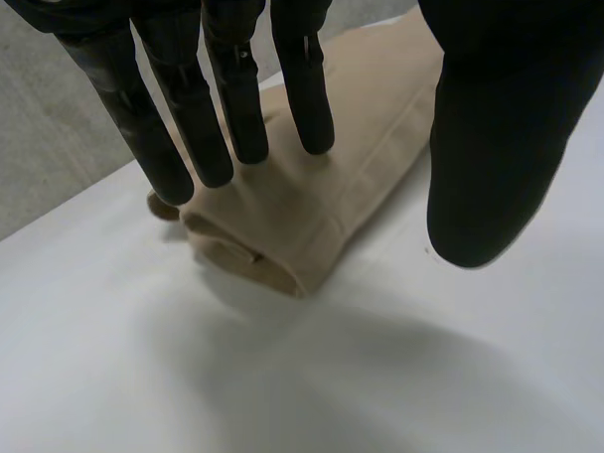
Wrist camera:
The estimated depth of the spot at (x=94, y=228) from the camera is 47.0 cm.
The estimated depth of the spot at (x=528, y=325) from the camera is 23.7 cm.
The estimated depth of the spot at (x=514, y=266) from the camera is 27.4 cm.
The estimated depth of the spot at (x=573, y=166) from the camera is 34.9 cm.
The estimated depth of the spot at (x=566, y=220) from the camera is 29.6 cm.
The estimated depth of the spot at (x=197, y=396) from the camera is 24.5 cm.
